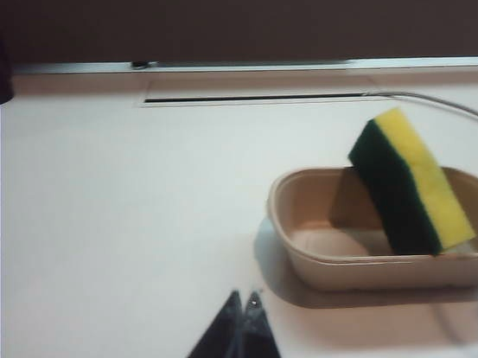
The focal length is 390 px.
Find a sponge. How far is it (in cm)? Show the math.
Pixel: (425, 221)
Edge pixels: (372, 119), (438, 251)
Size in the image = √((438 − 372)² + (251 − 119)²) = 148 px
Real size ≈ 10.1 cm
Distance from the camera = focal length × real size ÷ size in the image = 390 × 10.1 ÷ 148 = 26.6 cm
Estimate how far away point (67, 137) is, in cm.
47.5
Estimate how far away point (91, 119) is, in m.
0.519
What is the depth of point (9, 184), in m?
0.390
